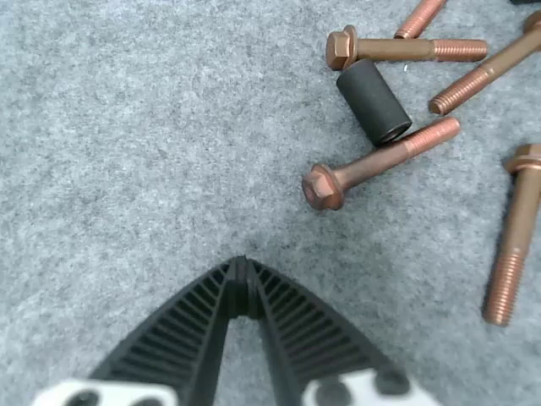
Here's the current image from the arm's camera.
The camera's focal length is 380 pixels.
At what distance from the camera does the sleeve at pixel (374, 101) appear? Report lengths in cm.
15.9 centimetres.
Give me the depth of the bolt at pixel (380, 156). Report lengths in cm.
15.8 centimetres.
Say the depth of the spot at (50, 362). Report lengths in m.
0.141 metres.
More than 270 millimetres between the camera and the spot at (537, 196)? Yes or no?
No.
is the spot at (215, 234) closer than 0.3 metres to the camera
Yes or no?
Yes.
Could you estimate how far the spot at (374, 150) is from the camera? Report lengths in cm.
16.1 centimetres.
